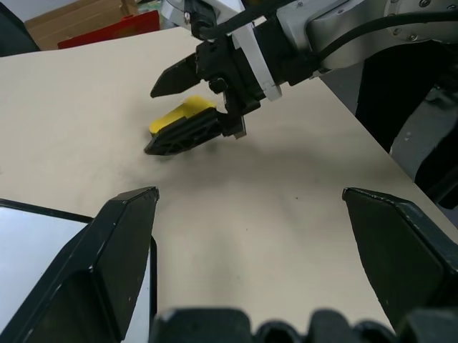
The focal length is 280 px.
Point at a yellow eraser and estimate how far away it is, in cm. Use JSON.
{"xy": [195, 103], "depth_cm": 27.2}
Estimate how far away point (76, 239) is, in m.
0.06
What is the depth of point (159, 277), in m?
0.19
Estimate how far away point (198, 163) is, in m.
0.26
